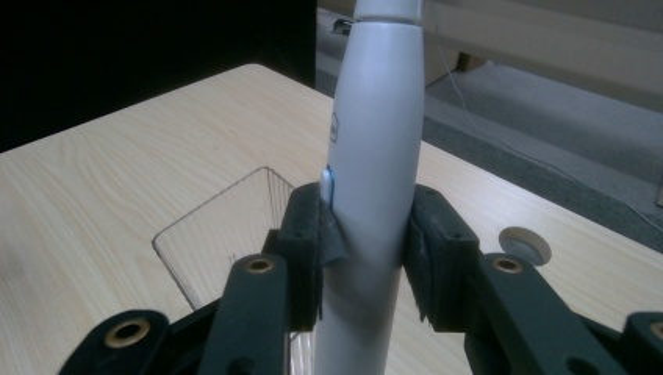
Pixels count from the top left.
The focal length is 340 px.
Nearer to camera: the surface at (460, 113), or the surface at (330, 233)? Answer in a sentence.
The closer one is the surface at (330, 233).

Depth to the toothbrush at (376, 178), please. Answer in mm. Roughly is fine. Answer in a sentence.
I'd say 83 mm.

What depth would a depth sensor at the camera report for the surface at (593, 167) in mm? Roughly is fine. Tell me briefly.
About 1487 mm from the camera.

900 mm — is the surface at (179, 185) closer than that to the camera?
yes

